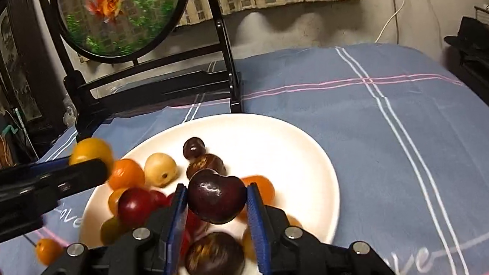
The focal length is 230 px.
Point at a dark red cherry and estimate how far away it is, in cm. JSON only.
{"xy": [217, 195], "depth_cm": 11.3}
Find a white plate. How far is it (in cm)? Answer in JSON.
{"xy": [296, 157], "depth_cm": 22.0}
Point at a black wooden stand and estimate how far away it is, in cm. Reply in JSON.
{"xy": [162, 90], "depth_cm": 42.3}
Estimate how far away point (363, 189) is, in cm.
17.7
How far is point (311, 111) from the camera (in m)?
0.30
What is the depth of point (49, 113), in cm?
123.4
